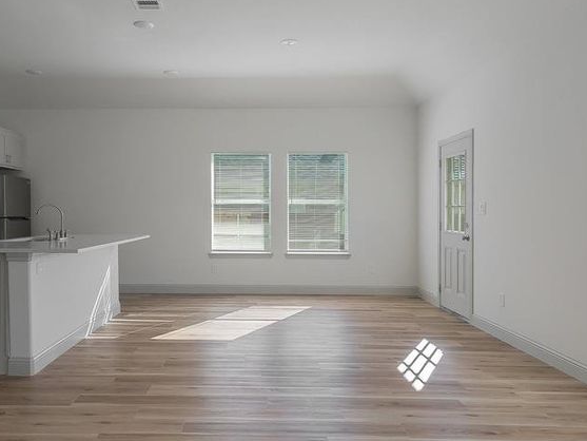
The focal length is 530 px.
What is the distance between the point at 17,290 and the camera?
3643 millimetres

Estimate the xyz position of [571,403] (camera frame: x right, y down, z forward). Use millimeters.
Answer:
(1721, 1140, 3466)

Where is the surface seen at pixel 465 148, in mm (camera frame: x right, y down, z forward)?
(1867, -793, 5983)

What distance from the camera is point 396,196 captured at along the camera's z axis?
7.78 m

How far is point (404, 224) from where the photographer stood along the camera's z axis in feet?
25.6

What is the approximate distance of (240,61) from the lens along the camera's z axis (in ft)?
20.2

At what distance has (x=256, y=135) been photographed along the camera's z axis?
771 cm

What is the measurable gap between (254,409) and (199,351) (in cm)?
141

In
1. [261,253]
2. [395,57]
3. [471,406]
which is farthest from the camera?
[261,253]

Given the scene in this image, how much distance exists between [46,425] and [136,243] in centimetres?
483

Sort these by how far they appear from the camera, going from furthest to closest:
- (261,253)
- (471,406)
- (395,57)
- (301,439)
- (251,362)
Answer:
(261,253), (395,57), (251,362), (471,406), (301,439)

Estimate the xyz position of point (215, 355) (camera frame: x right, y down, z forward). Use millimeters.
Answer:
(-661, 1128, 4392)

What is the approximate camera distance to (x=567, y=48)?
13.5 ft

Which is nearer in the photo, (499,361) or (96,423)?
(96,423)

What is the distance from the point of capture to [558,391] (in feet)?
12.1

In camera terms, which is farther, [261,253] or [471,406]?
[261,253]

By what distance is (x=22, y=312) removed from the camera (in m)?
3.65

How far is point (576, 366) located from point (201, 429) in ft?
8.98

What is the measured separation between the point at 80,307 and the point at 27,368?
1.12 m

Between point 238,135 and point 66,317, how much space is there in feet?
13.3

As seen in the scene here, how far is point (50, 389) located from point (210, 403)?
112 cm

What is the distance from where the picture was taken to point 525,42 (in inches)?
184

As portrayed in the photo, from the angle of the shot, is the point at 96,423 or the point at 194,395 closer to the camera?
the point at 96,423
